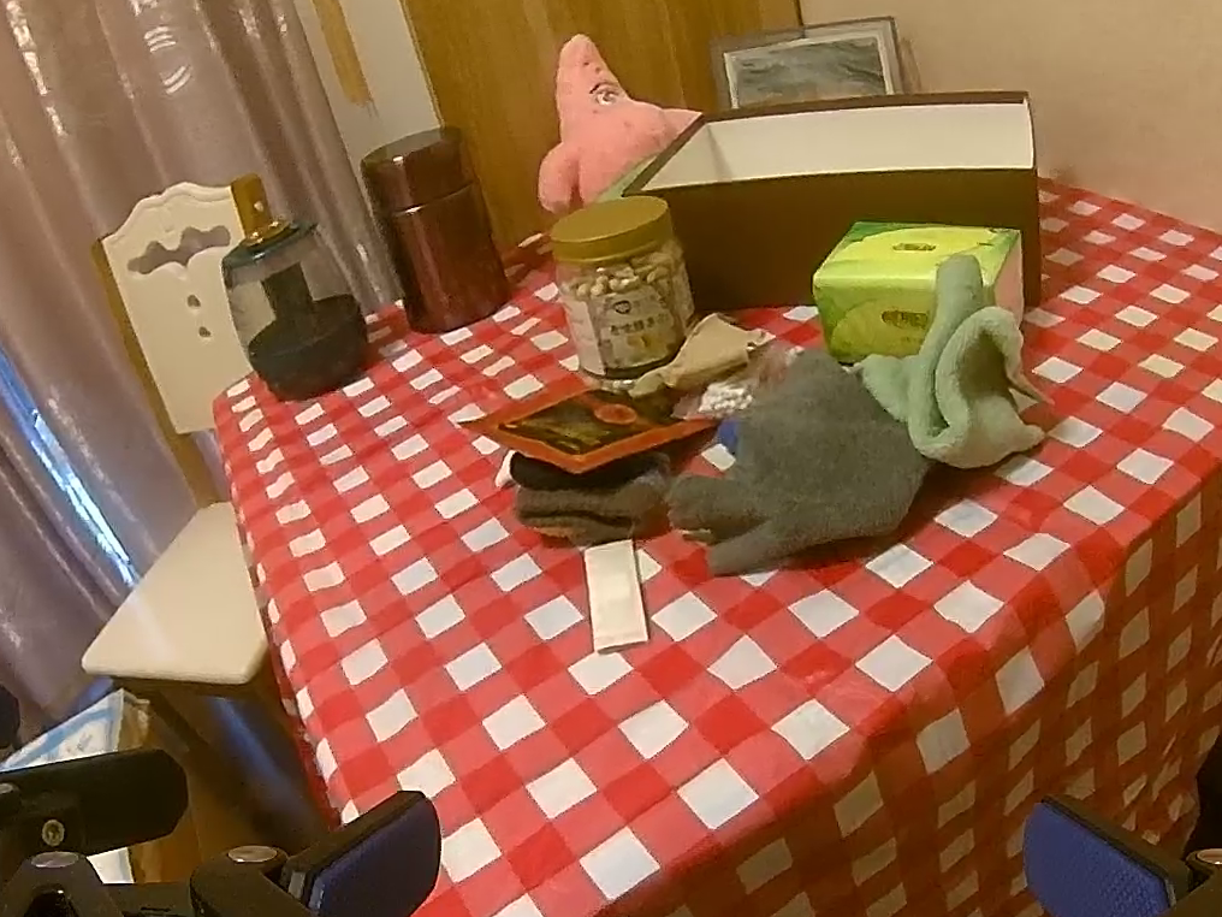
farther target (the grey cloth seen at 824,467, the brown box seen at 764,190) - The brown box
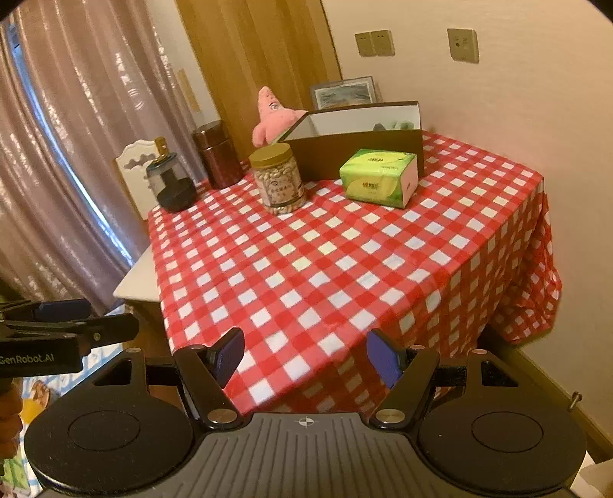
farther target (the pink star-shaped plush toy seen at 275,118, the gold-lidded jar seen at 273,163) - The pink star-shaped plush toy
